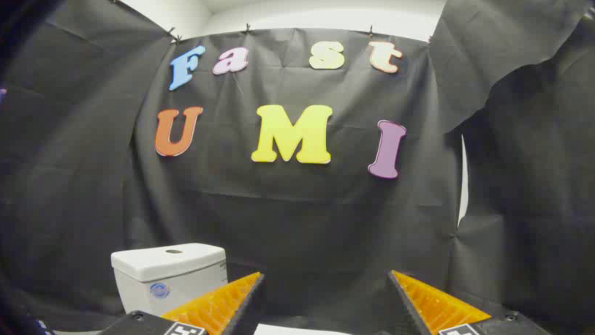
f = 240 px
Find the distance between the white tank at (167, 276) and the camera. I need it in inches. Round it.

17 inches

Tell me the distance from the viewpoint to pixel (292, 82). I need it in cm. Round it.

125 centimetres

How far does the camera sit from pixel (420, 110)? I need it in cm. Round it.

113 centimetres

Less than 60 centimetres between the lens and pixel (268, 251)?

no

